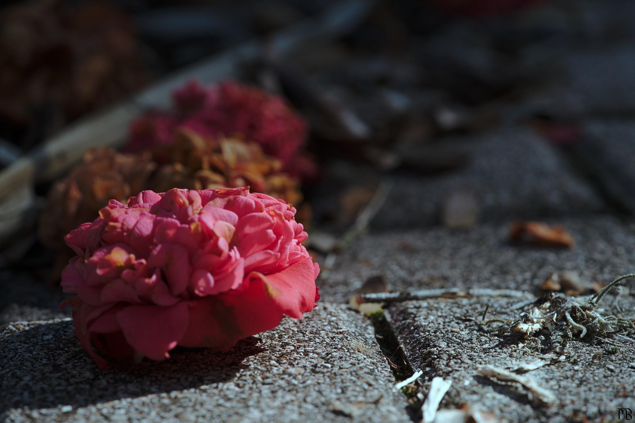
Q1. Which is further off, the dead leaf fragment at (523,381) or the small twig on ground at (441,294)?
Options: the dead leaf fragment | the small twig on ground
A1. the small twig on ground

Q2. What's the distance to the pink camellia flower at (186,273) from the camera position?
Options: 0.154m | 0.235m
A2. 0.235m

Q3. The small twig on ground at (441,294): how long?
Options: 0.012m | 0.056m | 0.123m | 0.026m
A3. 0.056m

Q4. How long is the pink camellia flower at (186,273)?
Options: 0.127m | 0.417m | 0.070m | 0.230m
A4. 0.070m

